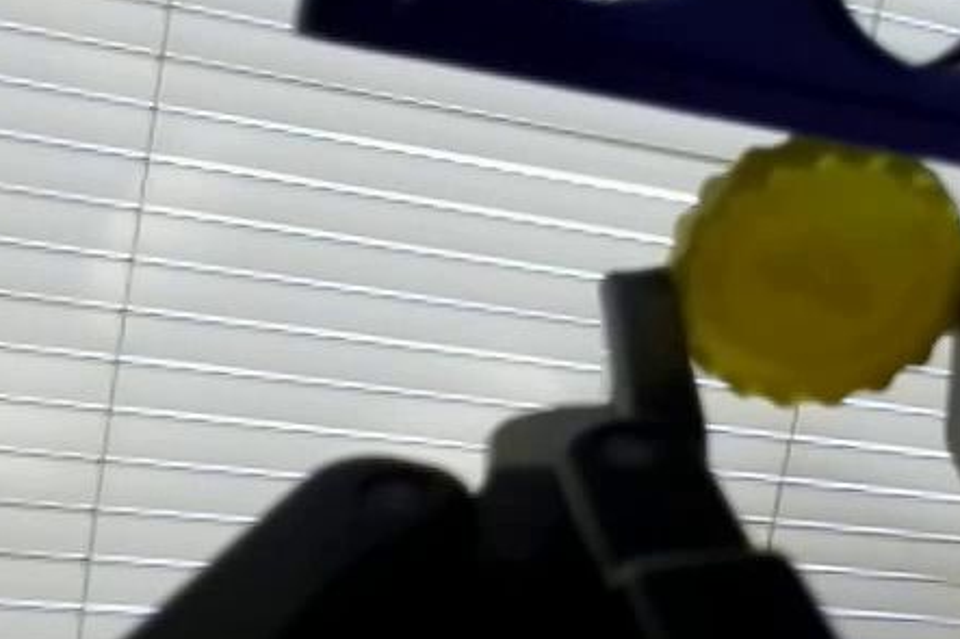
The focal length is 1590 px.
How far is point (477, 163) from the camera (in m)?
0.710
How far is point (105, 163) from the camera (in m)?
0.656
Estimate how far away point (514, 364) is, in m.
0.725
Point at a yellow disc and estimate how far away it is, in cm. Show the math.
Pixel: (824, 263)
Opposite edges: (789, 140), (852, 393)
Size in the image = sqrt((852 - 789)^2 + (393 - 140)^2) = 261 px
True size ≈ 2.6 cm
Distance from the camera = focal length * true size / size in the image = 1590 * 2.6 / 261 = 15.8 cm
